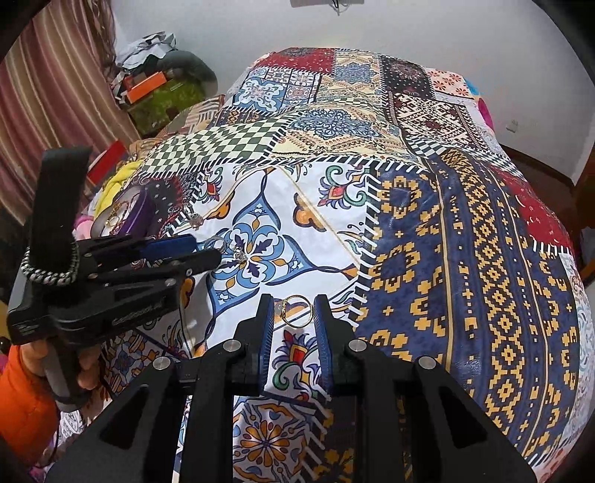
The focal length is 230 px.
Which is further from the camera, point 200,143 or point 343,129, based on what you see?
point 200,143

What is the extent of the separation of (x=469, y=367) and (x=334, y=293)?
0.361 feet

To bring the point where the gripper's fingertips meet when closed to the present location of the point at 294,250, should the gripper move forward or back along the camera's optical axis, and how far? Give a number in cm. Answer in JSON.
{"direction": "forward", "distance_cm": 6.3}

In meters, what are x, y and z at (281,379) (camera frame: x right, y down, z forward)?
(-0.006, 0.089, 0.134)

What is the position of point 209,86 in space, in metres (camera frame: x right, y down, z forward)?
(-0.628, -1.242, 1.386)

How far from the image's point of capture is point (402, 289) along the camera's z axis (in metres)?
0.130

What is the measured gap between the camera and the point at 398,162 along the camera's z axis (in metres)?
0.192

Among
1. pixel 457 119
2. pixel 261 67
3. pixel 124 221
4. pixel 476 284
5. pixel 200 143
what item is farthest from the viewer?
pixel 261 67

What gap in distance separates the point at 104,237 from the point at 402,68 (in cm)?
75.8

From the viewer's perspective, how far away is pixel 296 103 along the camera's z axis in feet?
1.603

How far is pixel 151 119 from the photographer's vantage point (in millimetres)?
1246

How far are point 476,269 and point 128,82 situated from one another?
1.901m

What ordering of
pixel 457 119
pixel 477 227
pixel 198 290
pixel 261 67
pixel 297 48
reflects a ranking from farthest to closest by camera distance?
pixel 297 48, pixel 261 67, pixel 457 119, pixel 198 290, pixel 477 227

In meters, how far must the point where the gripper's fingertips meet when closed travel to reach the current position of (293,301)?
0.038

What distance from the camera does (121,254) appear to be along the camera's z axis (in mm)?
151

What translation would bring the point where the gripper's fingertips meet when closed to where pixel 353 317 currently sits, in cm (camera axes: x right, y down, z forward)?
(4.1, 1.1, 1.4)

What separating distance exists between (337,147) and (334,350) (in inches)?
8.56

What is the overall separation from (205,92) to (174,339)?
6.281ft

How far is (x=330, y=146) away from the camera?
239mm

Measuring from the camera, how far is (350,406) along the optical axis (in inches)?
3.55

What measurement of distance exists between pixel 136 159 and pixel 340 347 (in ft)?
3.430

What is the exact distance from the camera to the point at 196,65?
1124mm

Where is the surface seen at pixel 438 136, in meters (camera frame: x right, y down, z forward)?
(0.288, -0.212, 0.342)

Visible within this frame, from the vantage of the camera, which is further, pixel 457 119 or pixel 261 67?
pixel 261 67

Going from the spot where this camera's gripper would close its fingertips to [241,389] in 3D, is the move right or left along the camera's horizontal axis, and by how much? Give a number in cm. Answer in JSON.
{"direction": "left", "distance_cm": 1.7}

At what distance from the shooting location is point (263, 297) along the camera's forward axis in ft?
0.384

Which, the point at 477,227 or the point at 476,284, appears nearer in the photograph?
the point at 476,284
